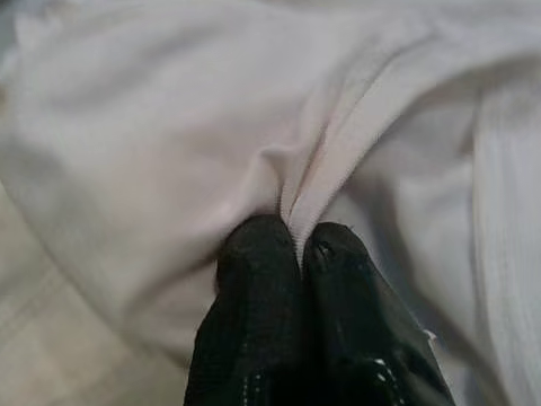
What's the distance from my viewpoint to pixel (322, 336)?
6.5 centimeters
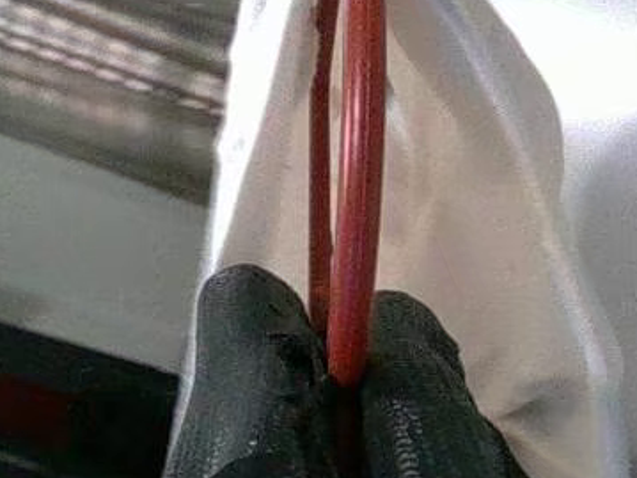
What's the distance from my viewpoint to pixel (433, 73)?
13.2 centimeters
